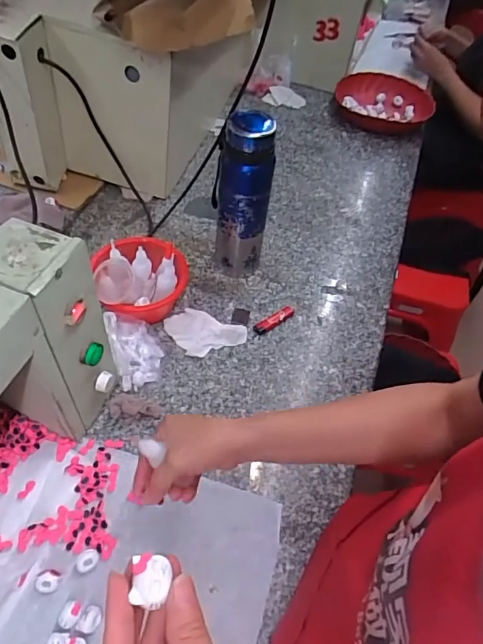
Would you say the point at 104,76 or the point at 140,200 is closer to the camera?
the point at 104,76

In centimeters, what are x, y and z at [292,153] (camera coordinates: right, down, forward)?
(11.7, -38.7, 109.3)

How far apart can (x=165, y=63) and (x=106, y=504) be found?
643mm

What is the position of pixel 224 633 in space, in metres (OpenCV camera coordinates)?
(-0.019, 0.341, 0.520)

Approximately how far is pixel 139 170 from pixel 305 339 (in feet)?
1.539

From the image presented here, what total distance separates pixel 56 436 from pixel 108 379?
10.4 centimetres

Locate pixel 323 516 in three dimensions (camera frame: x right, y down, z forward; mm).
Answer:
(105, 249, 608)

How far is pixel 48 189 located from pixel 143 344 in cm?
42.4

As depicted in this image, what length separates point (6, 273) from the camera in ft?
1.408

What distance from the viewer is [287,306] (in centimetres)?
81.1

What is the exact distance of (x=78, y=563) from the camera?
542 millimetres

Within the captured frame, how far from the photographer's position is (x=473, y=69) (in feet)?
4.286

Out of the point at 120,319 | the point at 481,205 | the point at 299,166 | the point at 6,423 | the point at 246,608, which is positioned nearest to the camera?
the point at 246,608

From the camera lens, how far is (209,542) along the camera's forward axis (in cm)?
58.3

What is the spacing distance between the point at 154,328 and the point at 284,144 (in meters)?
0.599

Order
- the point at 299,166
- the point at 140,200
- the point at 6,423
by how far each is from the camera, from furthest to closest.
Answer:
the point at 299,166 → the point at 140,200 → the point at 6,423

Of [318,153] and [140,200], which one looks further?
[318,153]

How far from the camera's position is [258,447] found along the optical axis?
0.442 meters

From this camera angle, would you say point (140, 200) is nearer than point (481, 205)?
Yes

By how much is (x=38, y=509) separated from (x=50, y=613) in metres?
0.112

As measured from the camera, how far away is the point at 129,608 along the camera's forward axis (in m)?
0.247

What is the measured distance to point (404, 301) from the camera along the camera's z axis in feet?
3.964

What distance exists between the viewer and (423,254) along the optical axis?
4.073 ft
